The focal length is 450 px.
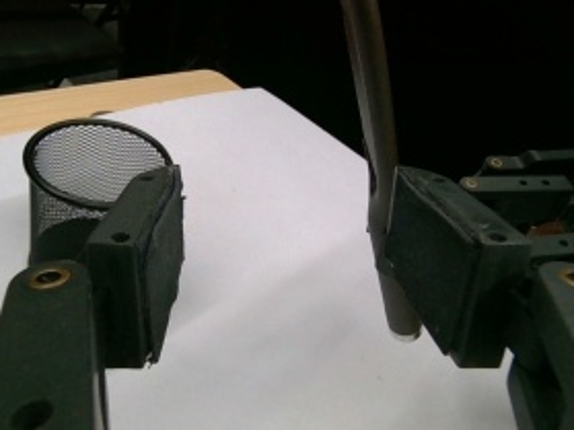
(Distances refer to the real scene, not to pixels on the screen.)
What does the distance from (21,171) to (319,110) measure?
1137 millimetres

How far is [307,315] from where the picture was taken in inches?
14.60

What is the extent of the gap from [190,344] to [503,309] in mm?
265

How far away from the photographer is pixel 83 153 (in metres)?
0.302

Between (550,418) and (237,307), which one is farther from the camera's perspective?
(237,307)

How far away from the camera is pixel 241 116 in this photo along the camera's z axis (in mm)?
581

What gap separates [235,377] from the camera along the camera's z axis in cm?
30.6

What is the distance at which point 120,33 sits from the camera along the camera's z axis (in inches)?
47.35

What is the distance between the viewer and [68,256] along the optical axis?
27.2 cm

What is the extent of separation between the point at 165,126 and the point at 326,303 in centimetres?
27.1

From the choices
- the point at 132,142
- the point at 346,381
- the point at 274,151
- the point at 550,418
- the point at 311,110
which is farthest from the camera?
the point at 311,110

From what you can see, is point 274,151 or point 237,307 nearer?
point 237,307

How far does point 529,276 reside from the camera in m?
0.078

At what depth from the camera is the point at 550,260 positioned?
18.0 cm

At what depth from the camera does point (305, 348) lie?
346 millimetres

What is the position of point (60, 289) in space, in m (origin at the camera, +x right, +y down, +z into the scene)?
(-0.035, 0.011, 0.066)

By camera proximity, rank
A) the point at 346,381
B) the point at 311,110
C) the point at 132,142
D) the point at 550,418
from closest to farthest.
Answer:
the point at 550,418, the point at 132,142, the point at 346,381, the point at 311,110

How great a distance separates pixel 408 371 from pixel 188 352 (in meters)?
0.178

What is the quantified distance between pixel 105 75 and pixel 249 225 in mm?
1446

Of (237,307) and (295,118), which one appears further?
(295,118)

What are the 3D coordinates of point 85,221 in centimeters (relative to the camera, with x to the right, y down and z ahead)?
(-11.7, 0.4, 25.1)

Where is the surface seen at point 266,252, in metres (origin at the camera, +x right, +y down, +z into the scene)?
(-0.020, 0.034, 0.410)
